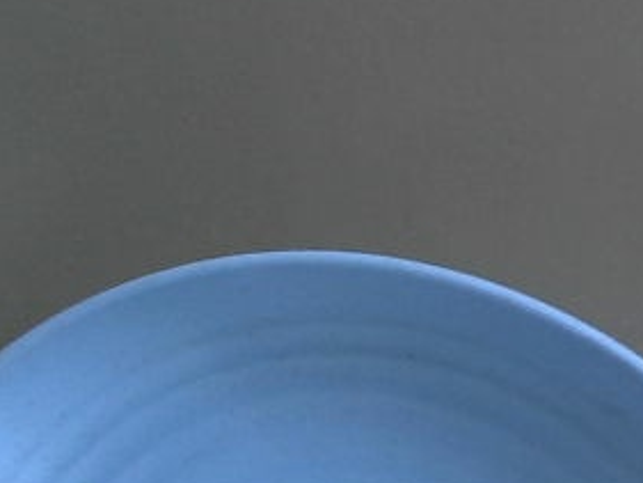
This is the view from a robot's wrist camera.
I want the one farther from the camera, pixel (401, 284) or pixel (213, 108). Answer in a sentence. It would be pixel (213, 108).
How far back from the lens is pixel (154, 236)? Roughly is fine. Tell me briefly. 247 mm from the camera.
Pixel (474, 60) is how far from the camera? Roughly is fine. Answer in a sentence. Pixel (474, 60) sits about 225 mm away.
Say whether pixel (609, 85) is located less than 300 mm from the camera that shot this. Yes
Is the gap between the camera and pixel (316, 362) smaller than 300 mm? Yes
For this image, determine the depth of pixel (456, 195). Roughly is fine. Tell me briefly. Looks like 226 mm.
